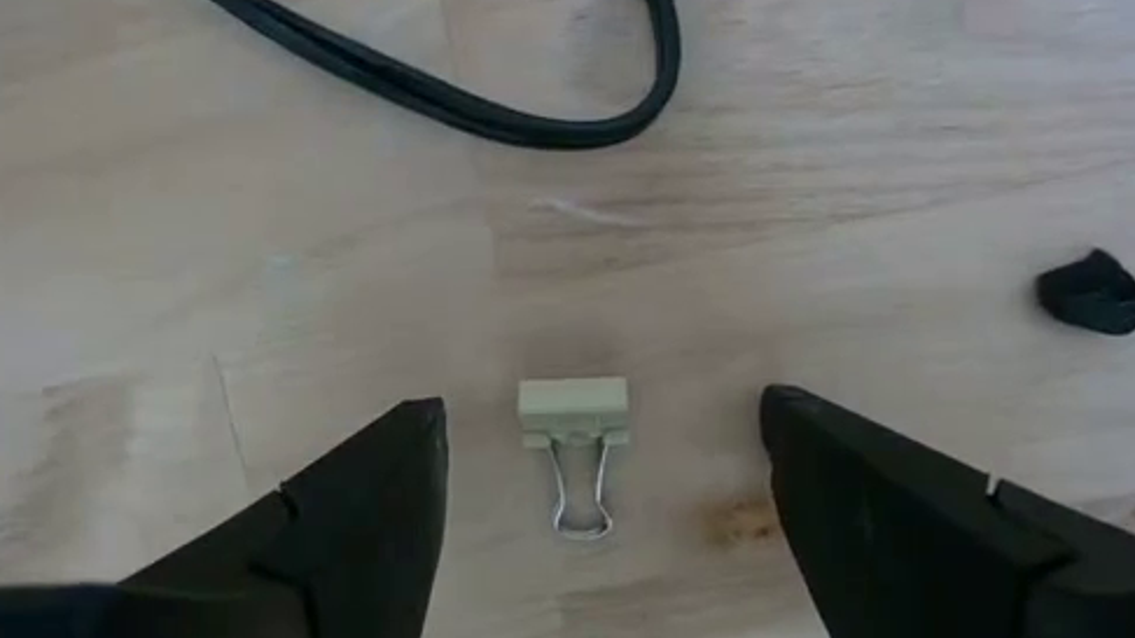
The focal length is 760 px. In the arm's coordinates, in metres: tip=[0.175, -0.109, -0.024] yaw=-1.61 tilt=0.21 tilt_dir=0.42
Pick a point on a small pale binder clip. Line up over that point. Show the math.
Small pale binder clip: pixel (575, 447)
Spot straight below the gripper: (604, 408)
Offset right in the image ~ -0.005 m
Offset up in the image ~ -0.007 m
Image right, in the arm's axes = (cos(yaw), sin(yaw)) = (cos(-1.61), sin(-1.61)) = (-0.039, -0.999)
Image up, in the arm's axes = (-sin(yaw), cos(yaw)) = (0.999, -0.039)
Move = offset right * image right + offset up * image up = -0.005 * (-0.039, -0.999) + (-0.007) * (0.999, -0.039) = (-0.007, 0.005) m
Target = tip + move = (0.175, -0.109) + (-0.007, 0.005) = (0.168, -0.104) m
Distance to move = sqrt((-0.007)**2 + 0.005**2) = 0.009 m
Already lined up (within 0.02 m)? 0.009 < 0.02, so yes
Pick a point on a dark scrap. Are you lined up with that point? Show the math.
Dark scrap: pixel (1096, 290)
Spot straight below the gripper: (604, 408)
Offset right in the image ~ 0.066 m
Offset up in the image ~ 0.019 m
Image right, in the arm's axes = (cos(yaw), sin(yaw)) = (cos(-1.61), sin(-1.61)) = (-0.039, -0.999)
Image up, in the arm's axes = (-sin(yaw), cos(yaw)) = (0.999, -0.039)
Move = offset right * image right + offset up * image up = 0.066 * (-0.039, -0.999) + 0.019 * (0.999, -0.039) = (0.016, -0.067) m
Target = tip + move = (0.175, -0.109) + (0.016, -0.067) = (0.191, -0.176) m
Distance to move = sqrt(0.016**2 + (-0.067)**2) = 0.069 m
Lined up (within 0.02 m)? 0.069 >= 0.02, so no
